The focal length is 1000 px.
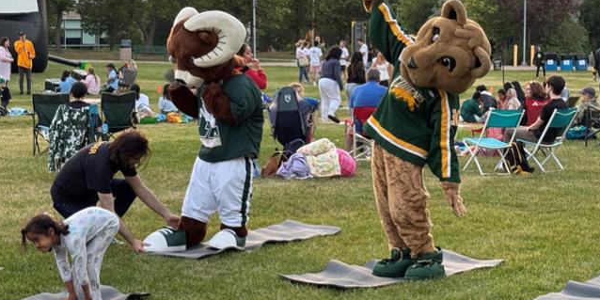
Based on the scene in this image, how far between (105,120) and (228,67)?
7.46 metres

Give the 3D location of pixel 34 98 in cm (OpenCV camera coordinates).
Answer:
(-400, -78, 1499)

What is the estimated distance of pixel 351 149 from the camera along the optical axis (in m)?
14.9

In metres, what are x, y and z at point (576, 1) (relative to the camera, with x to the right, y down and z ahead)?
(17.13, -9.19, 61.74)

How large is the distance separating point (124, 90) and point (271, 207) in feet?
43.3

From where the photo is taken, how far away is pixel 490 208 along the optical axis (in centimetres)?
1053

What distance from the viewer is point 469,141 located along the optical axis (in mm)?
13576

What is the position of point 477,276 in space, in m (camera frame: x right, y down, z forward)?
(1.31, 0.94, 7.37)

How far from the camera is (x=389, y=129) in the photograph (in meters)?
7.25

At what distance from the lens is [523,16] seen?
57115mm

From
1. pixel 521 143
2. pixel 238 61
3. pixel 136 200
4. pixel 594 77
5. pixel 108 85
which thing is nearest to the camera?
pixel 238 61

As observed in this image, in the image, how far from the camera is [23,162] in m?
14.3

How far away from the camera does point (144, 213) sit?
1025 centimetres

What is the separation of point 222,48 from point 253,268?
1843 mm

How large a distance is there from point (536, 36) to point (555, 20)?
142cm

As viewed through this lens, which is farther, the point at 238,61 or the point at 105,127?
the point at 105,127

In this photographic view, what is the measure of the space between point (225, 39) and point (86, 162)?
1.51 meters

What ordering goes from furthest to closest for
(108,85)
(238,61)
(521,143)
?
(108,85)
(521,143)
(238,61)

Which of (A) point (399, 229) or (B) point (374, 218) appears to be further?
(B) point (374, 218)

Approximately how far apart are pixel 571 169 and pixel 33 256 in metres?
8.00

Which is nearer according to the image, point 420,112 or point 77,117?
point 420,112

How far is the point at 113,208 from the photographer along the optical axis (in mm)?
8014

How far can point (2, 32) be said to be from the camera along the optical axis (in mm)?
32108
